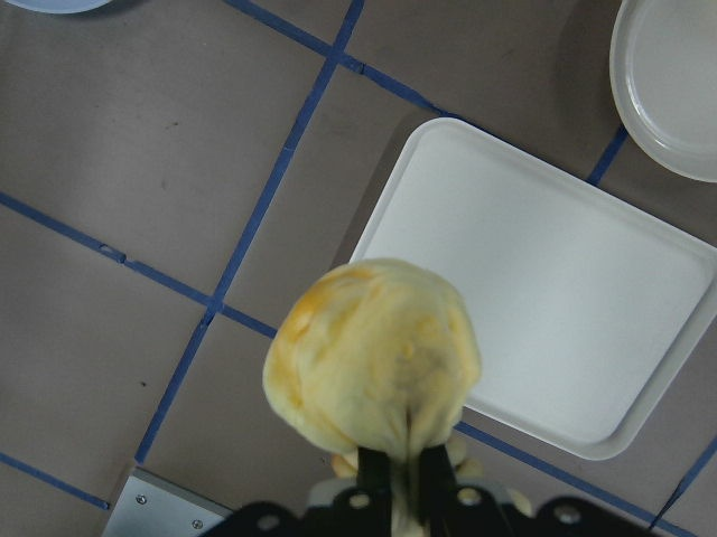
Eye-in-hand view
### Estimate how far point (514, 360) lies from point (254, 422) in the physical scene. [cm]
25.0

### If I'm looking through this camera, how far away is point (424, 510), in cm?
13.4

### Along the viewing direction, how far away is point (514, 360), in cm?
47.4

### camera to point (481, 116) distance pls
[cm]
42.7

